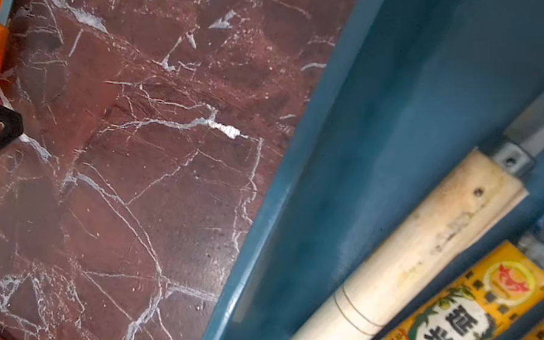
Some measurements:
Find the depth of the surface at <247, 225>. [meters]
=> roughly 0.236 m
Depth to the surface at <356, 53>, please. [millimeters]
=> roughly 135 mm
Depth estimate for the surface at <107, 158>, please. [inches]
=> roughly 10.5 in
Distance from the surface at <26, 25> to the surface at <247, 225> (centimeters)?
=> roughly 22.3 cm
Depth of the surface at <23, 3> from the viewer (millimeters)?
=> roughly 282 mm
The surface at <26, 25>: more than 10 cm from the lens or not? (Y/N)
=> Y
